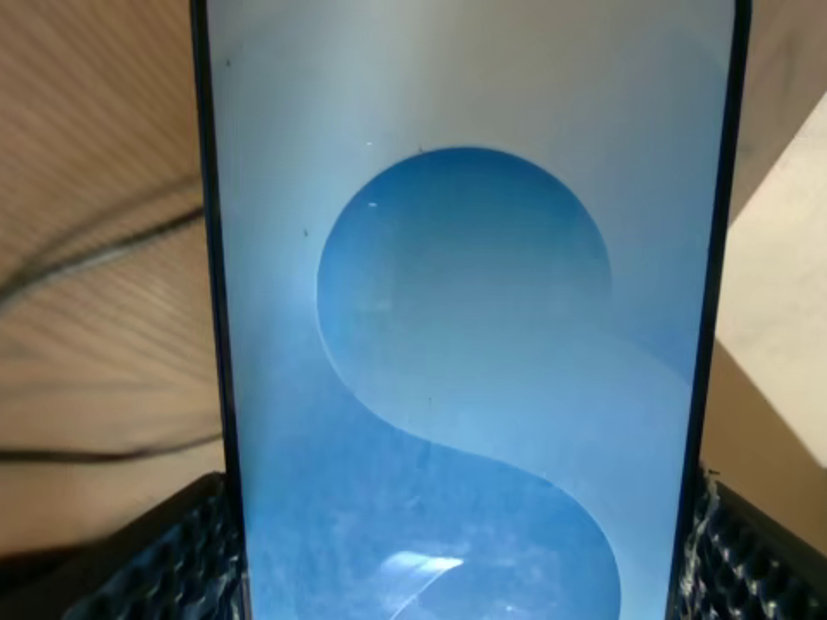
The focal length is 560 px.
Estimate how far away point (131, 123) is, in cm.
16.4
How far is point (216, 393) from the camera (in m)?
0.349
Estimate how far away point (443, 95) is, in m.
0.069
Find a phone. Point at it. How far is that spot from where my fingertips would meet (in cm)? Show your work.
Where the fingertips would meet: at (462, 508), depth: about 9.5 cm
Phone: at (469, 148), depth: about 7.1 cm
Forward = object depth - fingertip depth = 7.1 - 9.5 = -2.4 cm
Right of the fingertips: about 0.1 cm
Down from the fingertips: about -5.4 cm
Straight-line distance = sqrt(forward^2 + right^2 + down^2) = sqrt((-2.4)^2 + 0.1^2 + (-5.4)^2) = 5.9 cm
